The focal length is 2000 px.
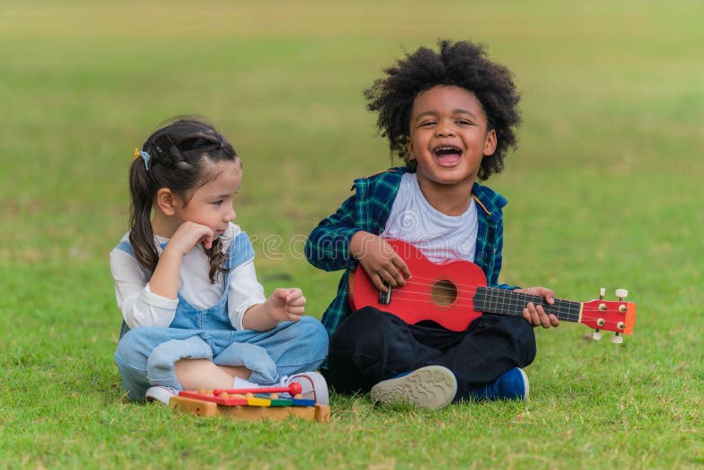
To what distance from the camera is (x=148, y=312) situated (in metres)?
8.76

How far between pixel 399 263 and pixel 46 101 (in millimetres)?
27466

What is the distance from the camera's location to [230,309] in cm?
935

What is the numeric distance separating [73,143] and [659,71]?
82.8 feet

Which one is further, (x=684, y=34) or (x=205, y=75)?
(x=684, y=34)

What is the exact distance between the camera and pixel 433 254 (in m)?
10.0

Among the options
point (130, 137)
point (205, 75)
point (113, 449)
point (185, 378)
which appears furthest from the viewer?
point (205, 75)

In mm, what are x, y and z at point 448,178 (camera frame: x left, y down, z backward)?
(-478, -282, -9945)

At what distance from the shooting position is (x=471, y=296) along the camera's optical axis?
9633 millimetres

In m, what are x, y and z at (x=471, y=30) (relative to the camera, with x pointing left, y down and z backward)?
(-3.77, -6.46, -63.22)

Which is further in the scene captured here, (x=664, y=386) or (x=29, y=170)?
(x=29, y=170)

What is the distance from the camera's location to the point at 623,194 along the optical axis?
24.1m

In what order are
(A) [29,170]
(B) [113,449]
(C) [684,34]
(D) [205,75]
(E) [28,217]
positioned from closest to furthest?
(B) [113,449] → (E) [28,217] → (A) [29,170] → (D) [205,75] → (C) [684,34]

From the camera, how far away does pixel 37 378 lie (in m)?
9.90

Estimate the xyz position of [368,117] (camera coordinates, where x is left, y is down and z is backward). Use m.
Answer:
(-0.31, -2.22, -37.72)

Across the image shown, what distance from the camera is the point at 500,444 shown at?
7477mm

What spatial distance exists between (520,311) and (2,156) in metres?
17.7

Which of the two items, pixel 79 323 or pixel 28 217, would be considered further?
pixel 28 217

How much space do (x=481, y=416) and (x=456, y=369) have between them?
0.74 m

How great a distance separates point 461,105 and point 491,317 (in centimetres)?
121

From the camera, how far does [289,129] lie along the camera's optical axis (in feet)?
112

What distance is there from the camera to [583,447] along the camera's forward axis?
7.44 m

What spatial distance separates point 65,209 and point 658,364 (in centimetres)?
1219
